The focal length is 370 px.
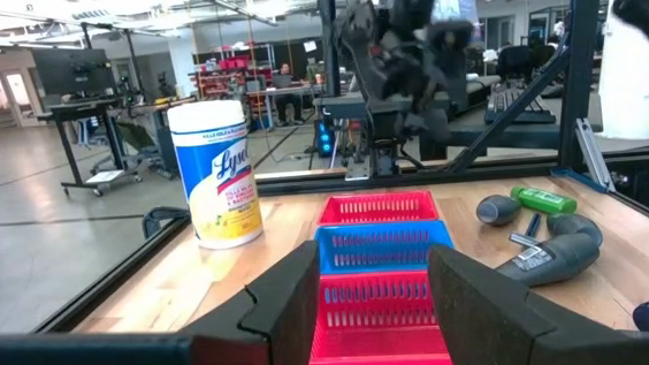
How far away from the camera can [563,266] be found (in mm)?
348

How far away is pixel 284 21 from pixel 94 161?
2572mm

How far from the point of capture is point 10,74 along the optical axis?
14.057ft

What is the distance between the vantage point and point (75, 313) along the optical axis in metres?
0.397

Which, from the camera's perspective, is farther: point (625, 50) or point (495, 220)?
point (625, 50)

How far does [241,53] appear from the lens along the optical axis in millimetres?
4243

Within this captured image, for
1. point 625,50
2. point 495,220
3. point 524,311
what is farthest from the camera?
point 625,50

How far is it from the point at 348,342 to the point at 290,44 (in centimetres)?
424.3

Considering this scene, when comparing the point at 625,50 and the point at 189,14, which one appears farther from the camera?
the point at 189,14

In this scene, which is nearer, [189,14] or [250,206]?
[250,206]

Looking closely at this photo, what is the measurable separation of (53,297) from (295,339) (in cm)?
240.3

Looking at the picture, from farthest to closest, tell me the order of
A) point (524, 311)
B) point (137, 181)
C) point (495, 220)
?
1. point (137, 181)
2. point (495, 220)
3. point (524, 311)

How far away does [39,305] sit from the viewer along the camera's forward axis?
190.1cm

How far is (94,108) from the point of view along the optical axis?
346.7 centimetres

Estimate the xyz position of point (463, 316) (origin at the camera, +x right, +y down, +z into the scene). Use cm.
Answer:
(3.1, 3.0, 8.0)

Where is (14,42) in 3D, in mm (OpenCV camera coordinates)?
(-3327, -1507, 4161)

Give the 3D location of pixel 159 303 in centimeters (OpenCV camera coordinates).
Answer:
(-18.3, 13.4, 41.6)

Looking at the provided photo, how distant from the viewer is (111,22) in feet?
13.573

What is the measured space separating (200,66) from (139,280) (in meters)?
4.151

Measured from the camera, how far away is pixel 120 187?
3.536 metres

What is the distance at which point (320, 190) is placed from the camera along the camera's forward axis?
689 millimetres

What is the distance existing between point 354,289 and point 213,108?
0.298 m

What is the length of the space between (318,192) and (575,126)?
1.552ft
